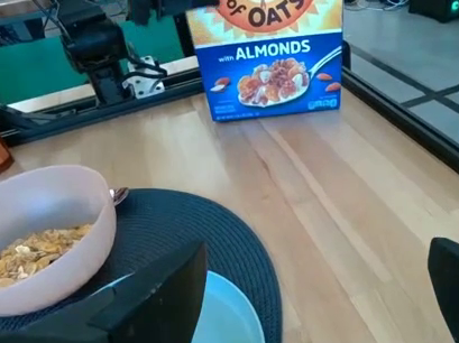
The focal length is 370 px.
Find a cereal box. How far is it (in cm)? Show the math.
Location: (273, 62)
Opposite edges: (199, 61), (341, 61)
Apparent size = 341 - 199 = 142 px
Physical size ≈ 19.9 cm
Depth = focal length × physical size / apparent size = 370 × 19.9 / 142 = 51.9 cm
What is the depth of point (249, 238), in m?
0.383
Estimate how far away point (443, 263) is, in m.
0.093
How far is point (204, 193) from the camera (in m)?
0.451
